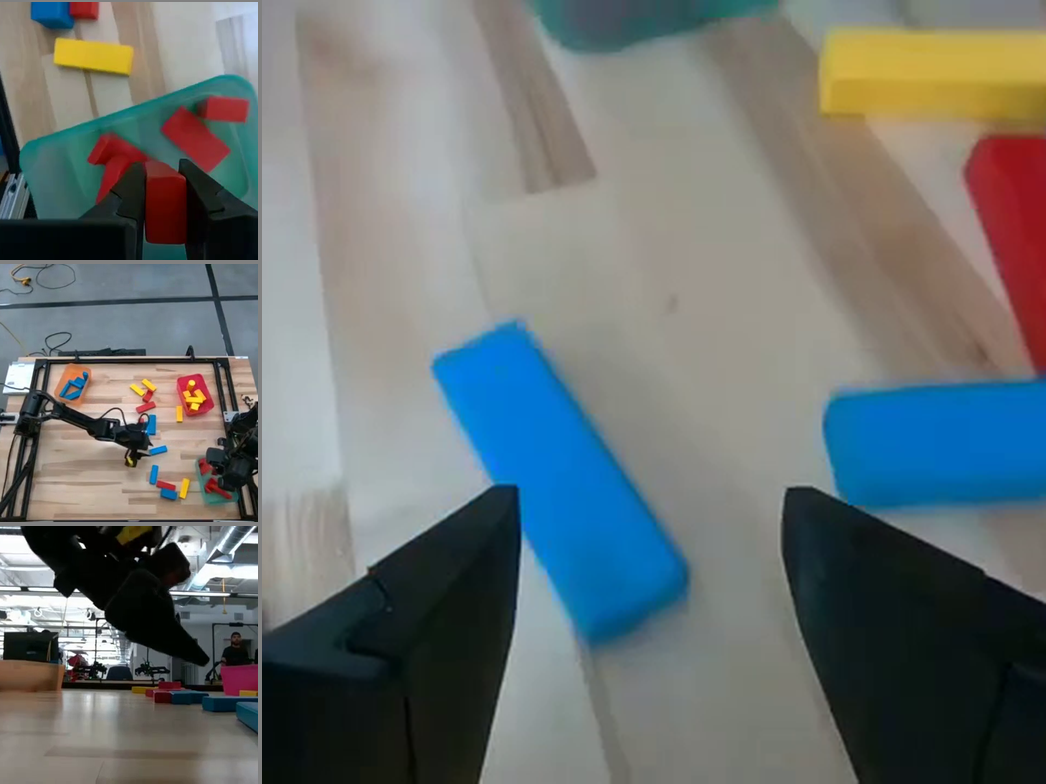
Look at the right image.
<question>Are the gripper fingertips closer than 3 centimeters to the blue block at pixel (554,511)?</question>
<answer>no</answer>
